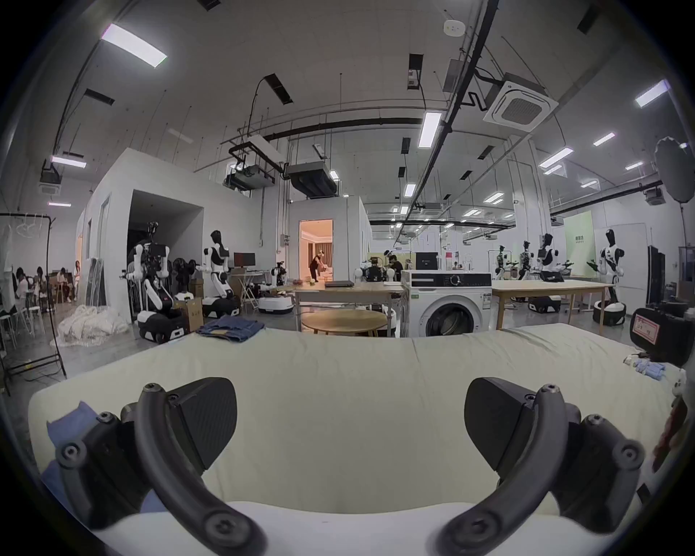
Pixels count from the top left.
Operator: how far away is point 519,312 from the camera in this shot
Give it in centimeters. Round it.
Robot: Around 310 centimeters.
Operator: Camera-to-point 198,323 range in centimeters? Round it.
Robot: Point 198,323 sits about 243 centimeters away.
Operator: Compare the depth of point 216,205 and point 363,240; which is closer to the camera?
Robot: Point 216,205 is nearer.
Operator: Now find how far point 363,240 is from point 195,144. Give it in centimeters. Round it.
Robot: The distance is about 678 centimeters.
